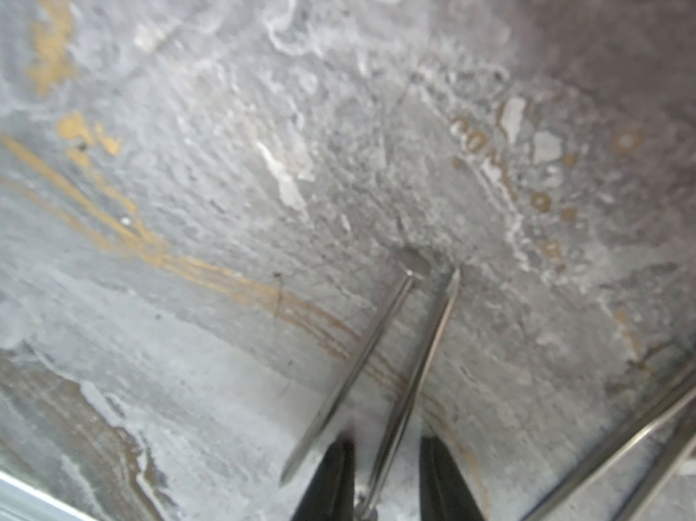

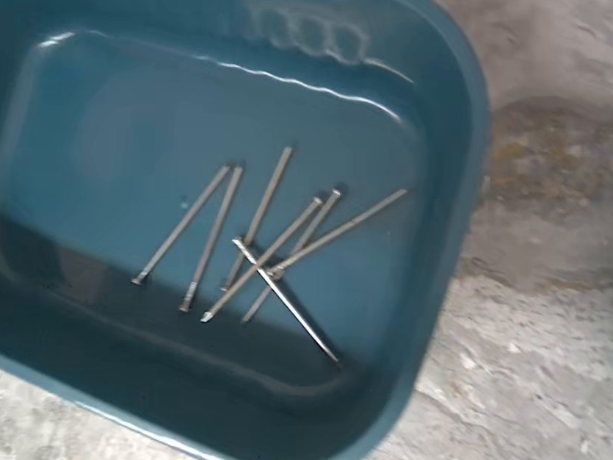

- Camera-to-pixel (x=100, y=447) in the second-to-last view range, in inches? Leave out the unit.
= 4.3
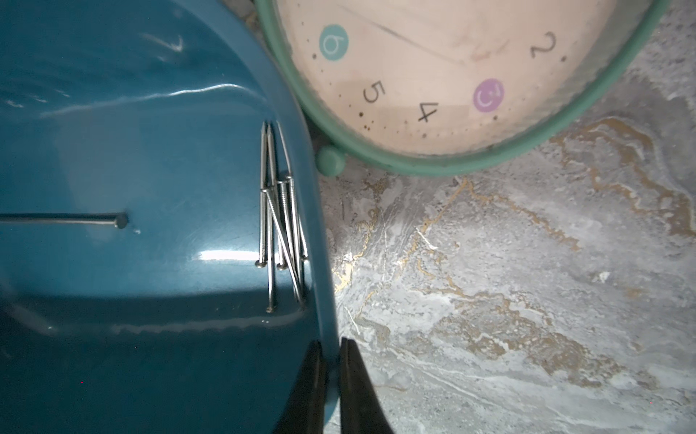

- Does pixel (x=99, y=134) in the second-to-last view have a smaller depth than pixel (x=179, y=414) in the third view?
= Nope
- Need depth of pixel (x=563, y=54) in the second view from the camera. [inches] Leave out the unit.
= 8.9
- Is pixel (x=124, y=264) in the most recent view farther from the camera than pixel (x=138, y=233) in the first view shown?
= Yep
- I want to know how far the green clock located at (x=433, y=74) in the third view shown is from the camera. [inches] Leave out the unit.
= 3.6
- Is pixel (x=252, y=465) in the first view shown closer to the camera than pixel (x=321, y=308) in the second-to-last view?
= Yep
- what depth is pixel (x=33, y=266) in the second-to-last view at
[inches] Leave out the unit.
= 10.3
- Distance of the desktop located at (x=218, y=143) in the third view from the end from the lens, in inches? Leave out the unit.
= 2.6
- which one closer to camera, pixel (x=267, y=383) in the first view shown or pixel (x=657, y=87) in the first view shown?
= pixel (x=657, y=87) in the first view shown
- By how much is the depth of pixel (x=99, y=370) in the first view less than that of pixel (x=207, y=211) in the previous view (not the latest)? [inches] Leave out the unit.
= 6.0
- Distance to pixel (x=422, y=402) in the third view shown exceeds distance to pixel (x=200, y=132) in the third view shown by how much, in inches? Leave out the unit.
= 2.0
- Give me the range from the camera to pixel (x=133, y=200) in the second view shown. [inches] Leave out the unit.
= 10.1
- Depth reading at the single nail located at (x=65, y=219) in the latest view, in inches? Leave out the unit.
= 5.7
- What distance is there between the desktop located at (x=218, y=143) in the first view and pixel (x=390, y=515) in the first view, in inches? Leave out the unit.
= 3.9
